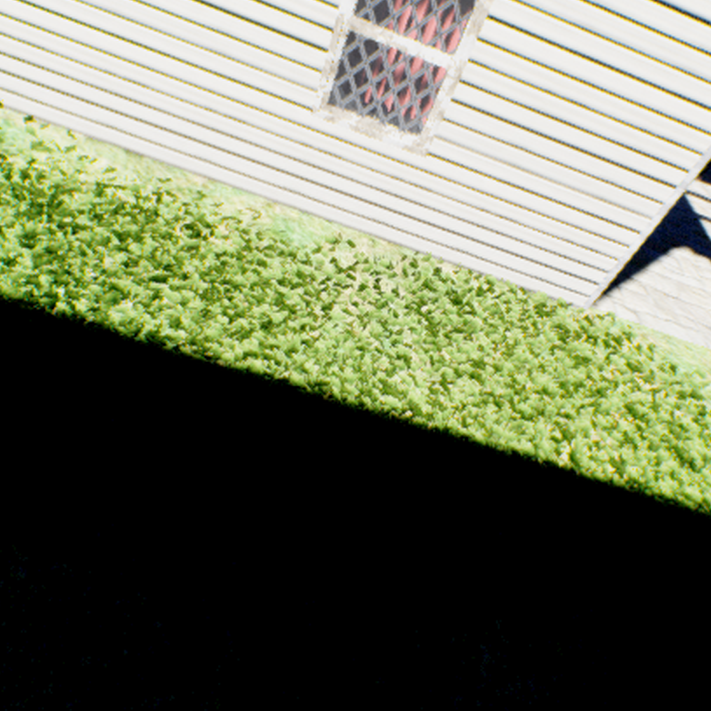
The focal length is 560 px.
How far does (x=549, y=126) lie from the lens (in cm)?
428

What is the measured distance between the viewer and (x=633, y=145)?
169 inches

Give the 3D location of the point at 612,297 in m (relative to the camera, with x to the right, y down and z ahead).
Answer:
(2.81, -0.65, 5.92)

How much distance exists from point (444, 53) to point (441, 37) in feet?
1.06

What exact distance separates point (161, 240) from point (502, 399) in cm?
296

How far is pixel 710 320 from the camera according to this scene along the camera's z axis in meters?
6.24

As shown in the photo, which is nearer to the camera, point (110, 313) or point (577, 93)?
point (110, 313)

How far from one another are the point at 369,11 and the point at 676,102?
250 cm

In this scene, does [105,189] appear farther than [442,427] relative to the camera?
Yes

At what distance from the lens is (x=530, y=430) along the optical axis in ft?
13.7

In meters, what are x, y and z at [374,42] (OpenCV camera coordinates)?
(0.16, -2.57, 4.31)

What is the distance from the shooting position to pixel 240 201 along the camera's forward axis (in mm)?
5072

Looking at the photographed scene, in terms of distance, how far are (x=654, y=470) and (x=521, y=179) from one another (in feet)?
8.48

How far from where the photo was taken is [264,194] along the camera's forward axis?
518 cm

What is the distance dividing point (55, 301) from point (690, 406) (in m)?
5.23

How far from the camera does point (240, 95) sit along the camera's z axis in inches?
177

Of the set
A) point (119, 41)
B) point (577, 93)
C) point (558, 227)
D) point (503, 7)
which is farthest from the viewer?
point (558, 227)

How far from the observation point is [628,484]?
4054 millimetres

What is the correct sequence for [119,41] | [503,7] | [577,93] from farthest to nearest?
[119,41] > [577,93] > [503,7]

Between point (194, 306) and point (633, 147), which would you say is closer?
point (194, 306)

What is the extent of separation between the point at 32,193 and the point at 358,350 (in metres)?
2.77

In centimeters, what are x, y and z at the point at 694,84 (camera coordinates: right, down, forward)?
(256, -205, 387)

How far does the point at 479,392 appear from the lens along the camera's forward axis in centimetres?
437
